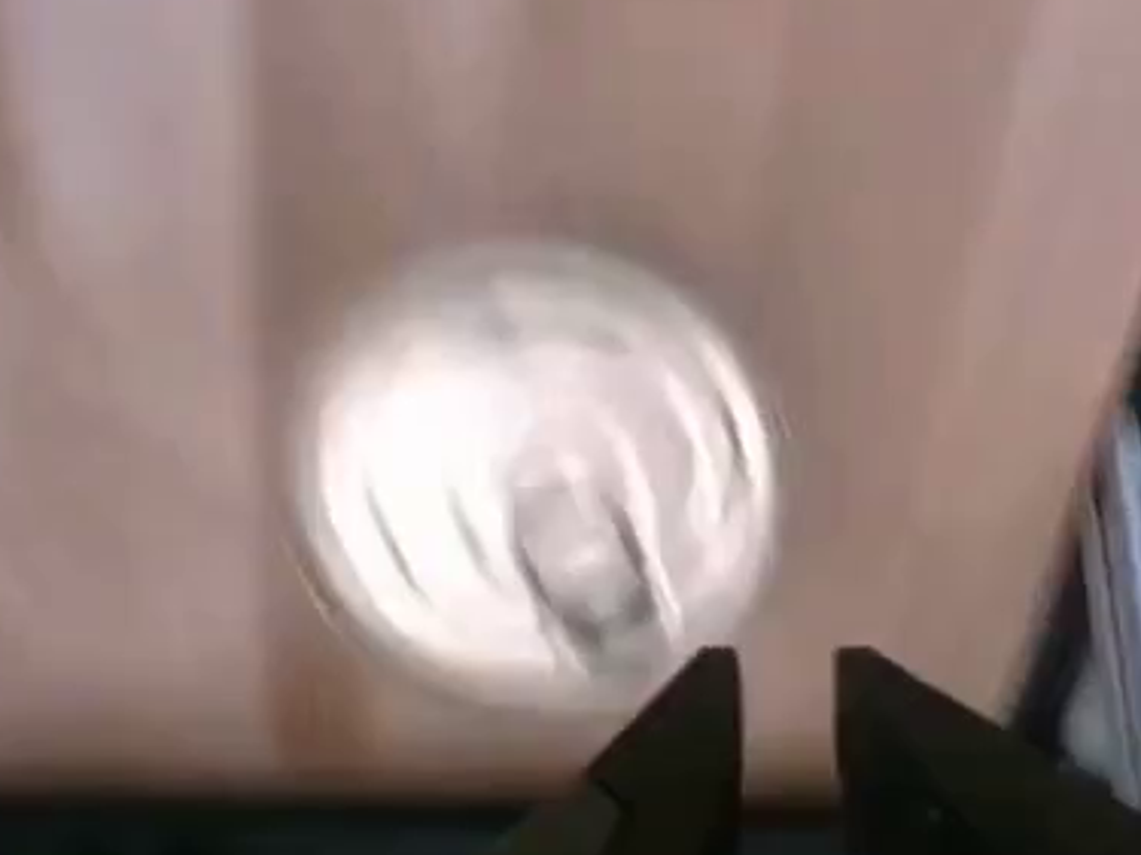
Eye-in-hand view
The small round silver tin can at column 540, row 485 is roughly 10.6 centimeters across.
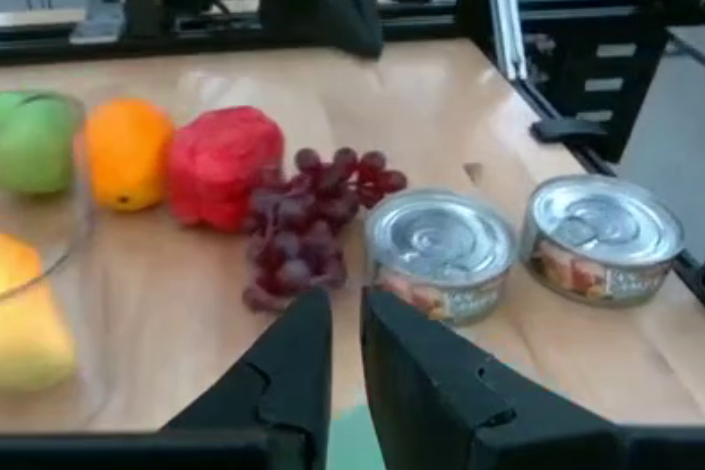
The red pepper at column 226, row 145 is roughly 6.2 centimeters across.
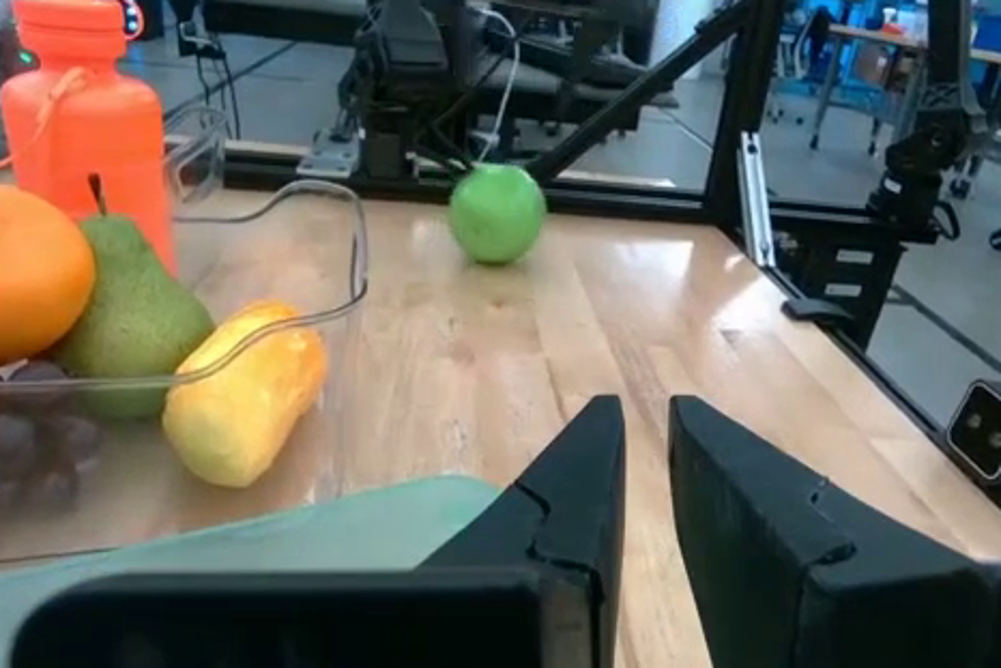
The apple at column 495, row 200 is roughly 7.8 centimeters across.
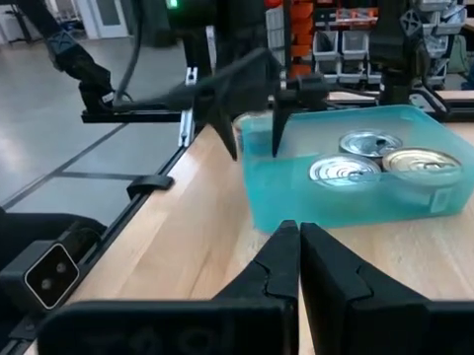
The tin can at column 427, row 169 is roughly 7.9 centimeters across.
